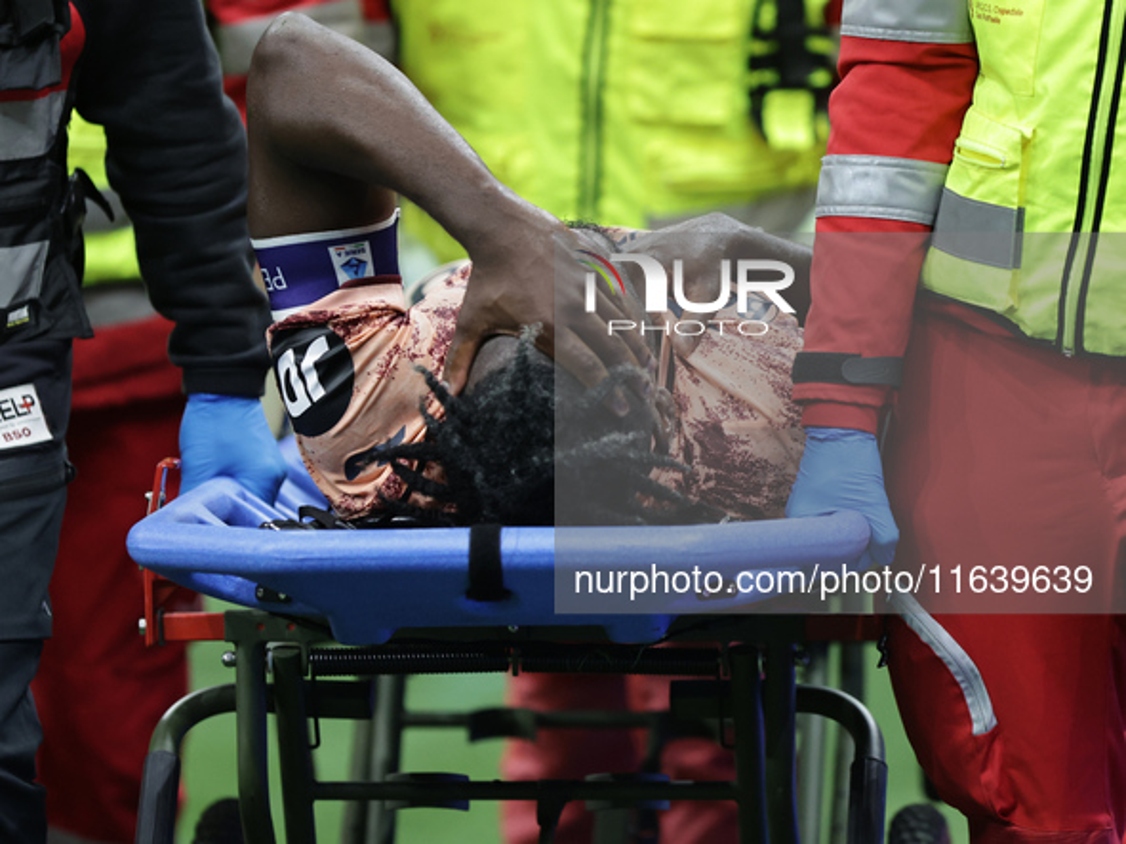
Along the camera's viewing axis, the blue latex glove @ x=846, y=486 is 1.71 meters out.
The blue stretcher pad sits 1.54 meters from the camera.
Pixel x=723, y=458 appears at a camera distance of 1.82 meters.
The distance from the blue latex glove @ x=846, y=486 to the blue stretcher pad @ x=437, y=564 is 0.36 meters.
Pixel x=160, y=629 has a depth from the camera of 1.82 meters.
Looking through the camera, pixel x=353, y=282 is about 1.86 meters away.
